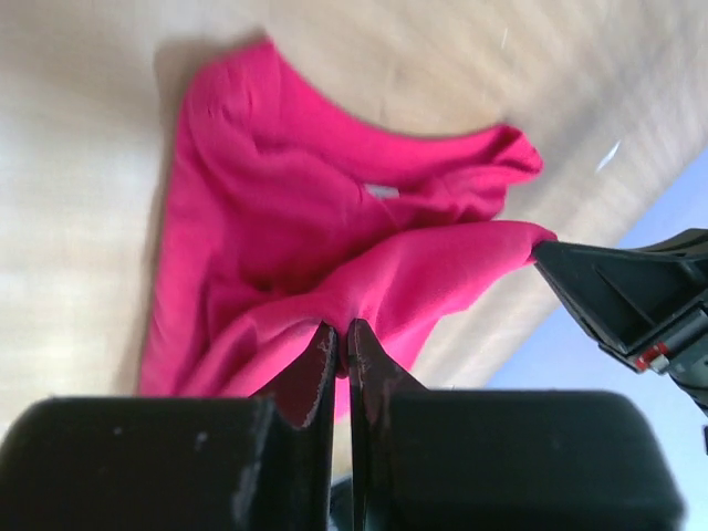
Let me check the distance from the spot at (592, 277) to the spot at (129, 204). In centimetres, please. A rough figure will do. 25
Estimate the camera's range to the spot at (19, 288). In centimetres, please. A rough figure will do. 15
What is the Euclidean distance between the spot at (290, 273) and the spot at (19, 288) in centimetres? A rough figure will do. 10
